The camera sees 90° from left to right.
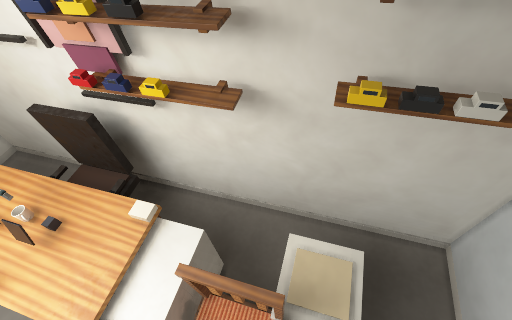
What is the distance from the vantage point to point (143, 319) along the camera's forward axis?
129.1 cm

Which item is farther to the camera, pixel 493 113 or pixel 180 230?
pixel 180 230

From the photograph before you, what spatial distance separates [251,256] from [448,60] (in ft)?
5.916

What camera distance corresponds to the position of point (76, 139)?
183.2 centimetres

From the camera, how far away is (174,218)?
7.828 feet

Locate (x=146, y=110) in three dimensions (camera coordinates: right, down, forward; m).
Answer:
(-0.762, -0.344, 1.791)

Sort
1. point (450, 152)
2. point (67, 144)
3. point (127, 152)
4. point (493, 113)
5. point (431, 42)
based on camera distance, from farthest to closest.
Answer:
1. point (127, 152)
2. point (67, 144)
3. point (450, 152)
4. point (431, 42)
5. point (493, 113)

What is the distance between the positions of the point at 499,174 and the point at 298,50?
1.236m

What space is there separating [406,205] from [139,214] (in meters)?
1.742

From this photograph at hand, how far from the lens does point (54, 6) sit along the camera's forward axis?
1.137 m

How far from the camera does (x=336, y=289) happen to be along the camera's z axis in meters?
1.390

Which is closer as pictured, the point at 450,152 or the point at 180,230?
the point at 450,152

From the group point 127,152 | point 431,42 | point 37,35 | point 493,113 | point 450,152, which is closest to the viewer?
point 493,113

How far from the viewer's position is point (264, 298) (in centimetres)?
103.0

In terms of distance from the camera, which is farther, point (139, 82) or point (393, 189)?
point (393, 189)

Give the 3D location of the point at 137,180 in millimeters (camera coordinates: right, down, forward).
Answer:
(-974, 168, 2115)

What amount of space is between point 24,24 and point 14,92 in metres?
0.924

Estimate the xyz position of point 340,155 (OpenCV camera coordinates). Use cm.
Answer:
(51.8, -2.8, 157.8)

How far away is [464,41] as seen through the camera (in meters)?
0.931

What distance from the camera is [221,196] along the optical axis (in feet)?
8.108

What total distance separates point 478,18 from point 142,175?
2674mm

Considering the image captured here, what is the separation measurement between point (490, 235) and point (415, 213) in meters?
0.400

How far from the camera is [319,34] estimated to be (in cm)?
105.9
